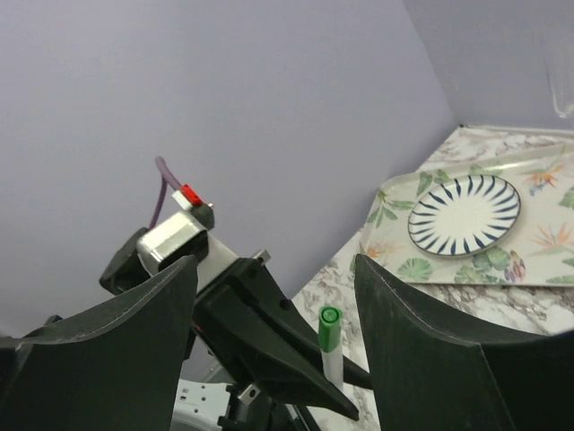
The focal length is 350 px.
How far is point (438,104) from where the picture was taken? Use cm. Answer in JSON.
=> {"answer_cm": 88.7}
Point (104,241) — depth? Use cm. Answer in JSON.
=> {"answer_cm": 65.4}
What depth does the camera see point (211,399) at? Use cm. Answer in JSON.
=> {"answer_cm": 49.7}
